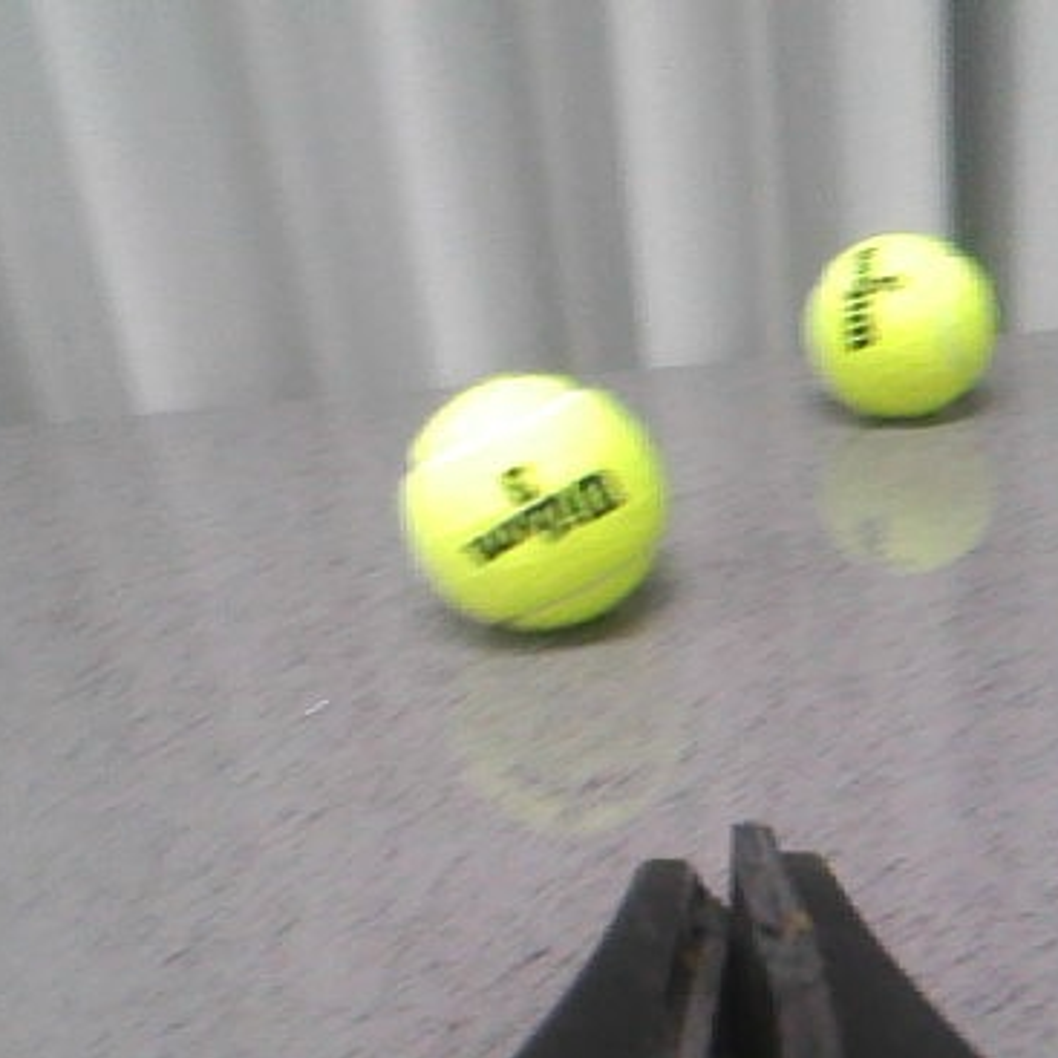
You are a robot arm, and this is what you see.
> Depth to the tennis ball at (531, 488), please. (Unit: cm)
35.5 cm
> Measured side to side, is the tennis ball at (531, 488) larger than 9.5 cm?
no
